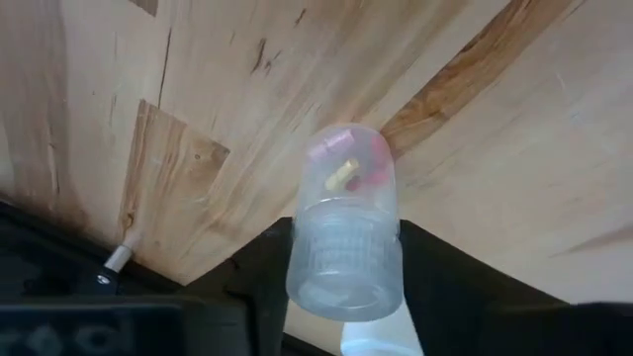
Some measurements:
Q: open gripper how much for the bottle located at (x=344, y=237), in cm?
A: 3.3 centimetres
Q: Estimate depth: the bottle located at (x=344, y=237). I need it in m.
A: 0.090 metres
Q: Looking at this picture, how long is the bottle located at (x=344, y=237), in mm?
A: 69 millimetres
